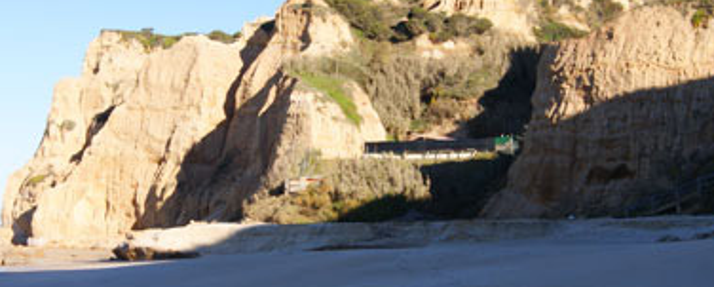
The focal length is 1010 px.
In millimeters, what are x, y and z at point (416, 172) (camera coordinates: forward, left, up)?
(25025, -1449, -686)

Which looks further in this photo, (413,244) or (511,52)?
(511,52)

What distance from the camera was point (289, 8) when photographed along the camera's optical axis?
36430 mm

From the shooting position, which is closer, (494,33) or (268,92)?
(268,92)

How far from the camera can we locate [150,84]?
34126mm

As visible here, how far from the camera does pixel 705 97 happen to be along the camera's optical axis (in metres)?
19.5

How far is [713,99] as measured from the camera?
63.8 ft

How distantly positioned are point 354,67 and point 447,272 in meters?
25.3

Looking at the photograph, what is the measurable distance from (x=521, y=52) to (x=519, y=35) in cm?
430

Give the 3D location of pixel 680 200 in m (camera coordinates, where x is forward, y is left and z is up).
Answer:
(16.91, -5.25, -0.91)

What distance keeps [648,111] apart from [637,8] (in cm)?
261

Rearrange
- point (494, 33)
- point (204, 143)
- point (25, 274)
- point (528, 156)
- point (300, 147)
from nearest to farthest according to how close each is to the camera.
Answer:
point (25, 274) → point (528, 156) → point (300, 147) → point (204, 143) → point (494, 33)

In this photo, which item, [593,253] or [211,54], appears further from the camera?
[211,54]

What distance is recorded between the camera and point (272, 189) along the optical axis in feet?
87.5

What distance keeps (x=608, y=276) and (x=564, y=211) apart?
13.1 metres

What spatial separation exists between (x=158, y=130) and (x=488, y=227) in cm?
1979

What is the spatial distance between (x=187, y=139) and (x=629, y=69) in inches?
648

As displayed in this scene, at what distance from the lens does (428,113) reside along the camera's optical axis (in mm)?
33707

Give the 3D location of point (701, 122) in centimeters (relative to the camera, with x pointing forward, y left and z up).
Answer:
(1928, -639, 40)

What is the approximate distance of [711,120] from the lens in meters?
19.2

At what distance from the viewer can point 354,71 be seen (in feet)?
112

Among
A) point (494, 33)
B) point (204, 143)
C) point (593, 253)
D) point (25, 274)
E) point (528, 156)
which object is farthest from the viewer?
point (494, 33)

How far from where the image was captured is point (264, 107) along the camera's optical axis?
1195 inches
